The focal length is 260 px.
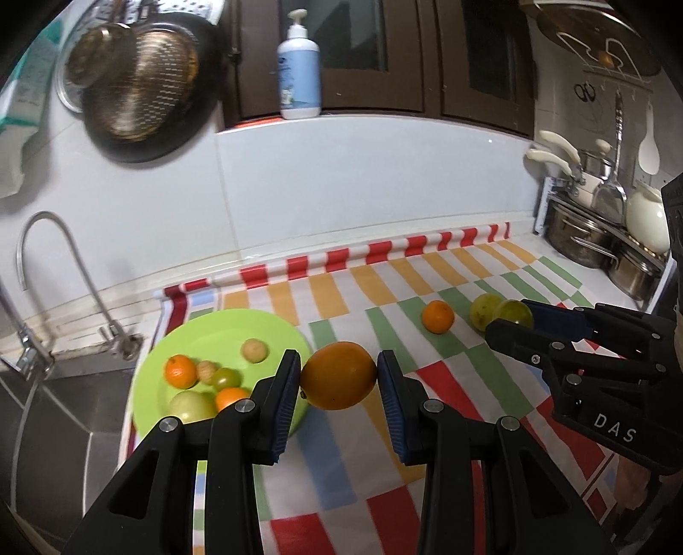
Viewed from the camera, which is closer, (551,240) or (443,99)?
(443,99)

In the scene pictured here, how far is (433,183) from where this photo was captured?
42.8 centimetres

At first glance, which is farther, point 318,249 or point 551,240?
point 551,240

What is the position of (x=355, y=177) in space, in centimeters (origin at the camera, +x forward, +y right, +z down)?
(38.4, 2.7, -17.7)

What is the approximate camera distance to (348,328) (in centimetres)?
32.9

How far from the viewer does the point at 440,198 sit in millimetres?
450

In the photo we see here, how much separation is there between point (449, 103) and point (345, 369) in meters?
0.554

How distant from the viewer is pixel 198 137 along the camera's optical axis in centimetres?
27.7

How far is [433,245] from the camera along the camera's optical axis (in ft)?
1.553

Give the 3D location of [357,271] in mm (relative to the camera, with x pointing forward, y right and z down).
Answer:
(435, 33, -31)

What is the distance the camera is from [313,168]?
35.7cm

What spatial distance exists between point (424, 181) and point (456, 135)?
0.114 m

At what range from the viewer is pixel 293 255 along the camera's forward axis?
40.7 cm

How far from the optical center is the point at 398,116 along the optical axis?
363 millimetres

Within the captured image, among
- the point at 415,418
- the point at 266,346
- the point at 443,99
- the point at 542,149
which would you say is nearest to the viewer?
the point at 415,418

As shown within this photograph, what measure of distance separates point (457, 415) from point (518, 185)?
642 mm

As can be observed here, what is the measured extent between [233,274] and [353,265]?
19.9 centimetres

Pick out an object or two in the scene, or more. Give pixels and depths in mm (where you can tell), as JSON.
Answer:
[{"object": "green plate", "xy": [273, 325], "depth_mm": 314}, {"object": "soap bottle", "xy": [299, 68], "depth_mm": 267}, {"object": "rack", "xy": [602, 220]}]
